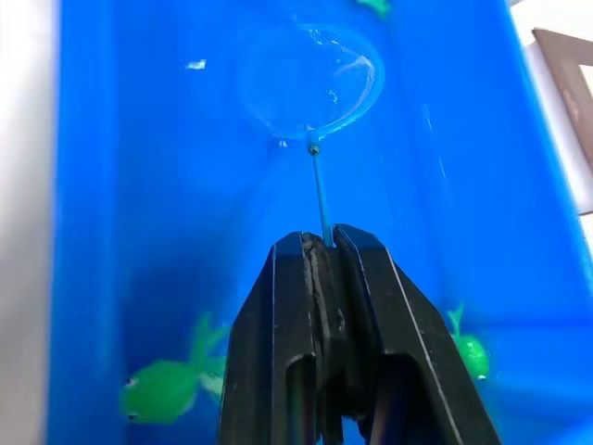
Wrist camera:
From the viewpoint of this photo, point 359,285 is 67 mm away.
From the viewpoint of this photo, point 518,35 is 180 mm away.
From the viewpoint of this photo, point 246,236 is 156 mm away.
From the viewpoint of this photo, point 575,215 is 161 mm away.
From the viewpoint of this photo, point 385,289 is 65 mm away.
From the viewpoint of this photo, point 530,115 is 172 mm away.
